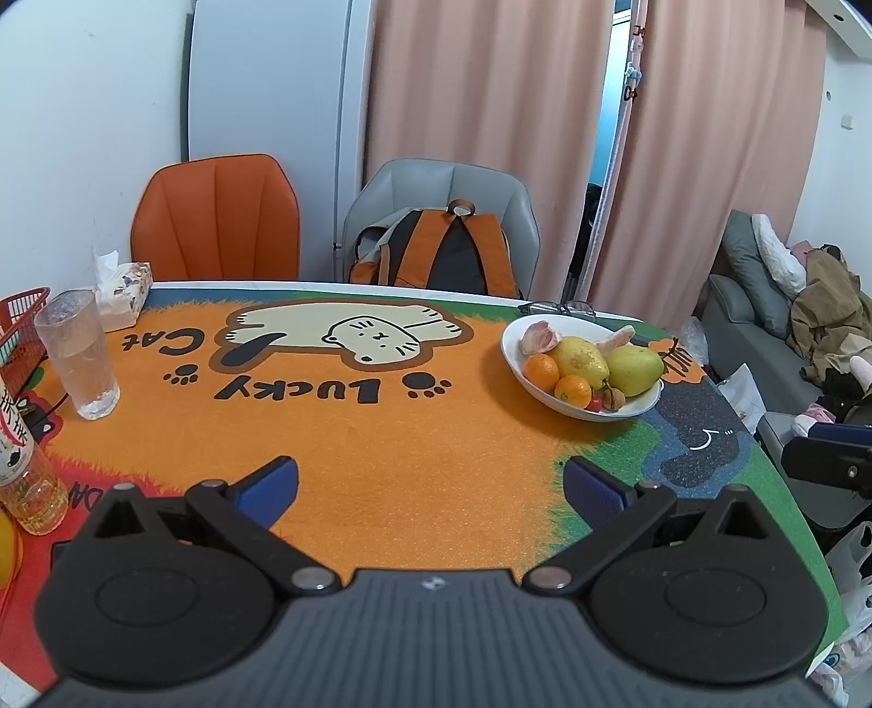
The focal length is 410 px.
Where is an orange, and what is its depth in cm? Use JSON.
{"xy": [540, 370], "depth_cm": 42.1}
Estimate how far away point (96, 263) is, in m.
0.421
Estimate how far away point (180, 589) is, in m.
0.049
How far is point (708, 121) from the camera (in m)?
1.308
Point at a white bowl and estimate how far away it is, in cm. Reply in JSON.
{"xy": [510, 340], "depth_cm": 48.3}
